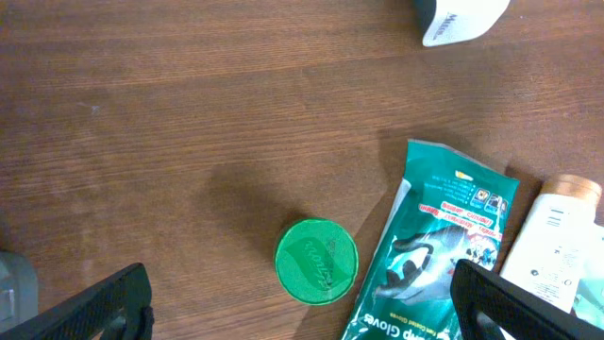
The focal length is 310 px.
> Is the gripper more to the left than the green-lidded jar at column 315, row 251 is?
yes
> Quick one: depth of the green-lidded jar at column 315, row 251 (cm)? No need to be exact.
~24 cm
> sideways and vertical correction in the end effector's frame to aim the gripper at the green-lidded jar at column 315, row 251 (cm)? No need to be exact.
right by 1 cm, down by 9 cm
